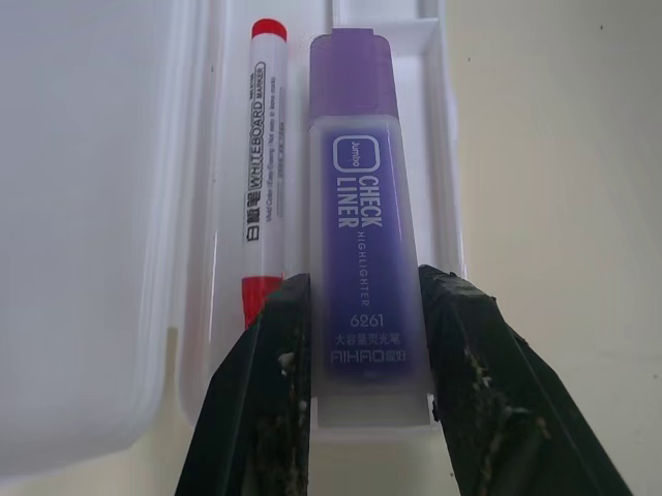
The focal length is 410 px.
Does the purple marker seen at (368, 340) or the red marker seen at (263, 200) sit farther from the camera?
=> red marker
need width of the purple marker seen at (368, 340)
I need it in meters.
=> 0.022
